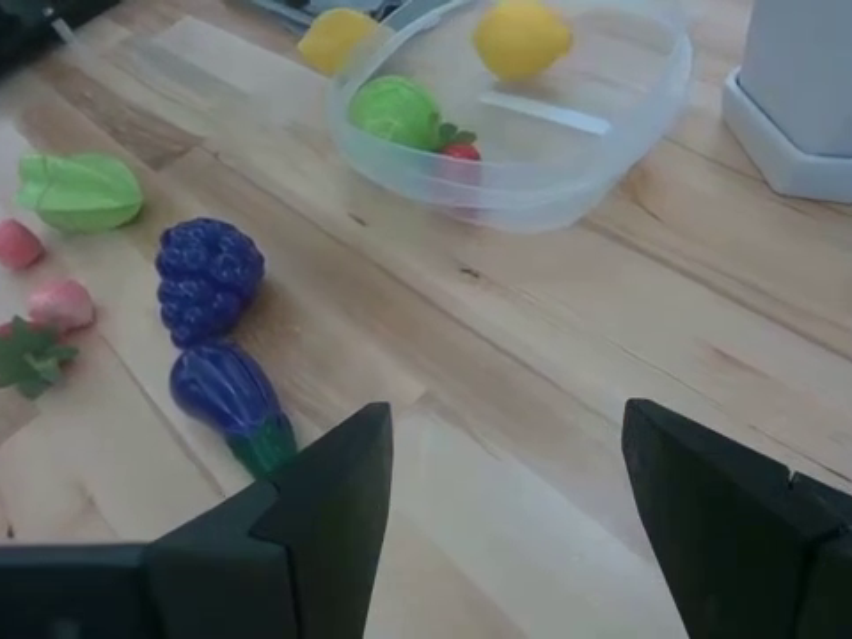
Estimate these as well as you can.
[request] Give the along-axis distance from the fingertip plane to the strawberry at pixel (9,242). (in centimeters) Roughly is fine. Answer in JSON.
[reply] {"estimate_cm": 24}
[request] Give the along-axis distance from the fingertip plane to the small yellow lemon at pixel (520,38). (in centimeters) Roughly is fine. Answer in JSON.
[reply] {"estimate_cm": 26}
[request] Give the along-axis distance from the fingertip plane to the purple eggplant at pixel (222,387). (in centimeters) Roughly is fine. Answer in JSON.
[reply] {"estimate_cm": 12}
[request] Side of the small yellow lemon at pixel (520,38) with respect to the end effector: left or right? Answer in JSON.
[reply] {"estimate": "right"}
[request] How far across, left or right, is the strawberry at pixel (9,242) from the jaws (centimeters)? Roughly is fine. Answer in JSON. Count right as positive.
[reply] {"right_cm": -28}
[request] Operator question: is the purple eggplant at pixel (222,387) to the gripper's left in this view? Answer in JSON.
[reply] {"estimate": true}
